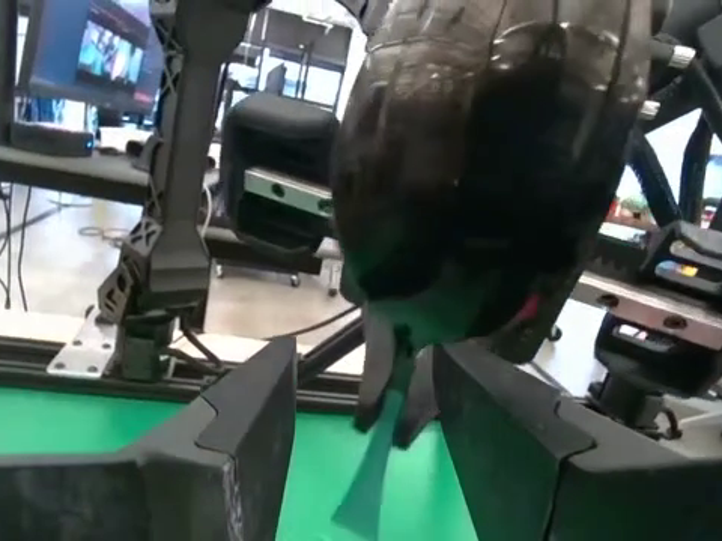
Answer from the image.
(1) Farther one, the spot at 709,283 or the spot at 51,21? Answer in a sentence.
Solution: It would be the spot at 51,21.
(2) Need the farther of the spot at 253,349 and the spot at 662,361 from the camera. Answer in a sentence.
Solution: The spot at 253,349 is farther.
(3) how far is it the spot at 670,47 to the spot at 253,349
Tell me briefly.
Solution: ~50.5 centimetres
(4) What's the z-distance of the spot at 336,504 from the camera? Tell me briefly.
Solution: Roughly 39.9 centimetres.
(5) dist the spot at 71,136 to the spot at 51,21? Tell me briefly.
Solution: About 21.1 centimetres apart.
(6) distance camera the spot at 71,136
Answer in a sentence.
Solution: It's about 93.5 centimetres away.
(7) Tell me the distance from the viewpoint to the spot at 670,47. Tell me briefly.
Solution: About 18.6 centimetres.
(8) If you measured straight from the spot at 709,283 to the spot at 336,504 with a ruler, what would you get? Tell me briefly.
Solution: 32.9 centimetres or so.
